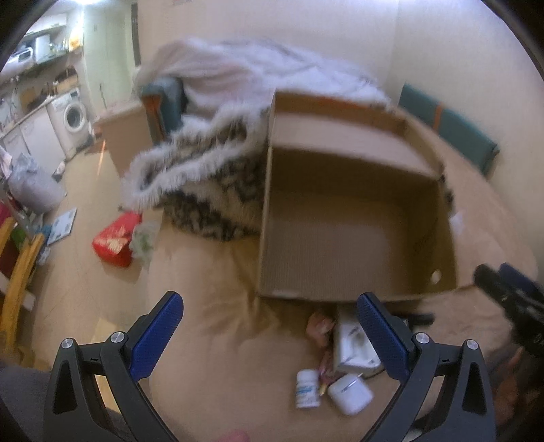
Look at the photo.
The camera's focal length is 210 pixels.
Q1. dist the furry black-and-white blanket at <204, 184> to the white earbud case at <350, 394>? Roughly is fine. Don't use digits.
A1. Fourteen inches.

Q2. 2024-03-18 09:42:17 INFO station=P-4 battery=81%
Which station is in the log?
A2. The station is P-4.

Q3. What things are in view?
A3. Open cardboard box, furry blanket, red package, small white items, washing machine, gripper fingers.

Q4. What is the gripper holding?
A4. Nothing, it's empty.

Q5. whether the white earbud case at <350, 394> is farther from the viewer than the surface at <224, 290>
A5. No.

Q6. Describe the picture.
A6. Two black gripper fingers are open above a tan surface with an empty cardboard box, a few small white items, and a furry blanket and a red package further back.

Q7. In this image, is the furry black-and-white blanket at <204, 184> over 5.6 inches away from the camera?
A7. Yes.

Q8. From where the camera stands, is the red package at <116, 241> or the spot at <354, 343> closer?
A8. The spot at <354, 343>.

